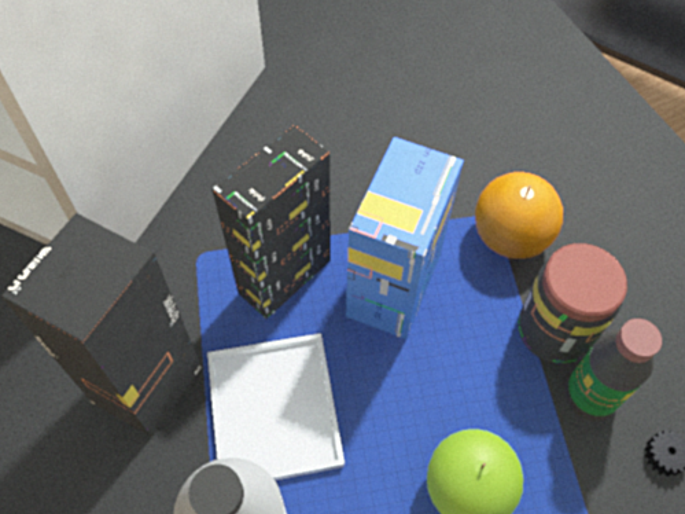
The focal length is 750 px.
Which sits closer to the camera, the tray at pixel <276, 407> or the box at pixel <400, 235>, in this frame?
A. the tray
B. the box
B
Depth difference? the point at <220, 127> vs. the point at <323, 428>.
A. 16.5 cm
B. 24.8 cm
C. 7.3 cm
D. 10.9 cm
A
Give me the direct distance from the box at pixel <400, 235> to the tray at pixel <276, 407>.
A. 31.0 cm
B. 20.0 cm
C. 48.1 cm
B
